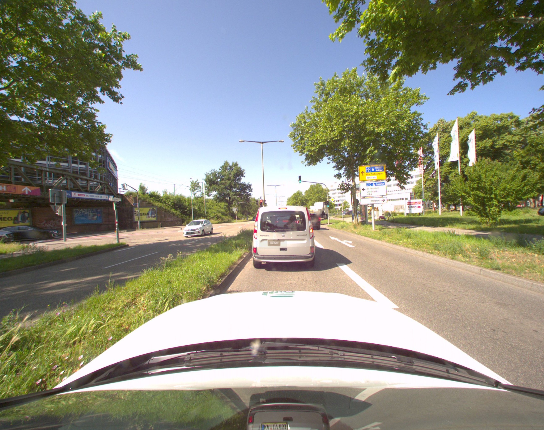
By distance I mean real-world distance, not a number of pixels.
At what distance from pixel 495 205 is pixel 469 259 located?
13617 millimetres

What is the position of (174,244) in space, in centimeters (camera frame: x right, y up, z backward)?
(-638, -192, -1280)

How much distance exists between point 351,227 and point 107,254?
1719cm

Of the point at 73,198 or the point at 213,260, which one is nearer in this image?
the point at 213,260

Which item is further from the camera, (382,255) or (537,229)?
(537,229)

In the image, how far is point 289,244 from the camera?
5.46m

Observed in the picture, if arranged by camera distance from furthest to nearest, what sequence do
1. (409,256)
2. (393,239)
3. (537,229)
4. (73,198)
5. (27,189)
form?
1. (73,198)
2. (27,189)
3. (537,229)
4. (393,239)
5. (409,256)

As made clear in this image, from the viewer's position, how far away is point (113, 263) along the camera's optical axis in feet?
25.7

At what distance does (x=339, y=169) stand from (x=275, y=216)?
14.7m

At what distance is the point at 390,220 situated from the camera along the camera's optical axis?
24.6 metres

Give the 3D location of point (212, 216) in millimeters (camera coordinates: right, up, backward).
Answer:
(-15351, -603, -49677)

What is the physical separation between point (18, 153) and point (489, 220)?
29.5m

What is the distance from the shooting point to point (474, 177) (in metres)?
13.9

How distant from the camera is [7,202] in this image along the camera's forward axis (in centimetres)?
2931

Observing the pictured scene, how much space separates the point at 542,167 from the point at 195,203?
5174 centimetres

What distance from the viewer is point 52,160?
461 inches

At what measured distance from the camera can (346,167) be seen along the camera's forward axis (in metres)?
18.9

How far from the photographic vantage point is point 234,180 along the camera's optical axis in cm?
7491

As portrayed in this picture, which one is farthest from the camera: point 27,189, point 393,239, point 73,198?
point 73,198

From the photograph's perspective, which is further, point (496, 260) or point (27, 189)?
point (27, 189)

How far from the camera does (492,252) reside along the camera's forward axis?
19.8 feet

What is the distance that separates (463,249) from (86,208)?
4739 cm

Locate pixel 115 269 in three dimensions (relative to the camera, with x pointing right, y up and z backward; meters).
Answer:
(-5.32, -1.81, -6.75)
